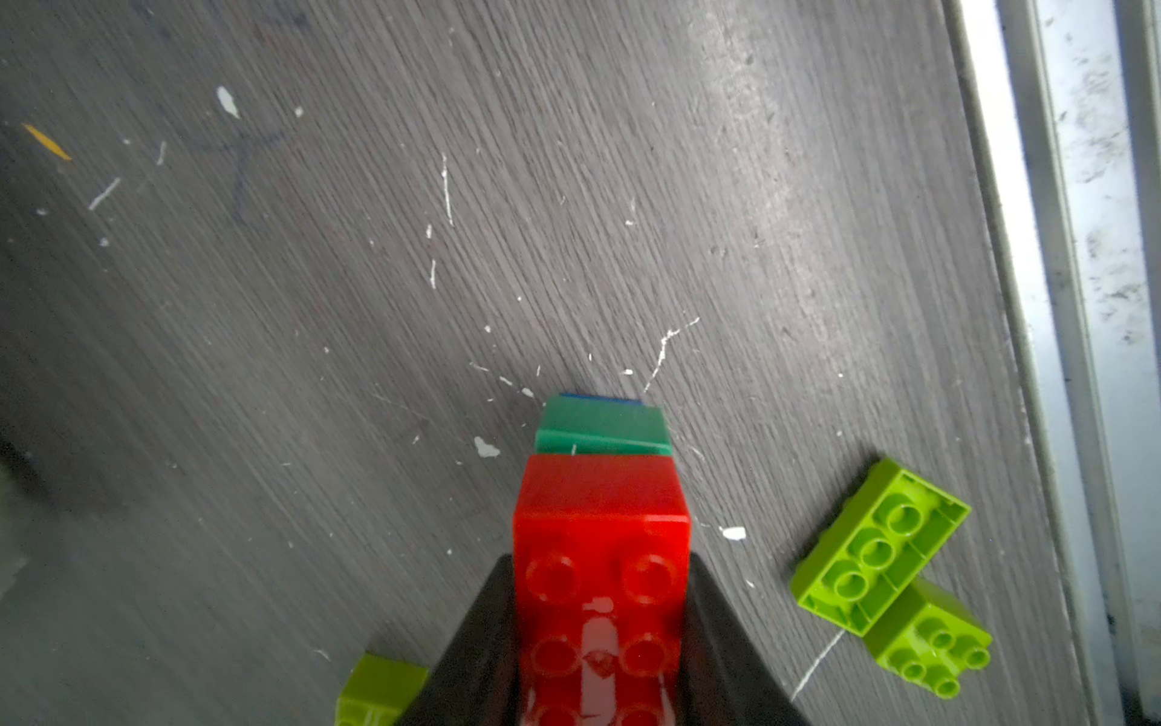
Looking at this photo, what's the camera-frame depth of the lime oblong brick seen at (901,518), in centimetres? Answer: 15.6
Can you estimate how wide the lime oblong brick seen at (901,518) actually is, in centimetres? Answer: 3.6
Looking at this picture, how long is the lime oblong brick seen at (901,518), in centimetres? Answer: 6.4
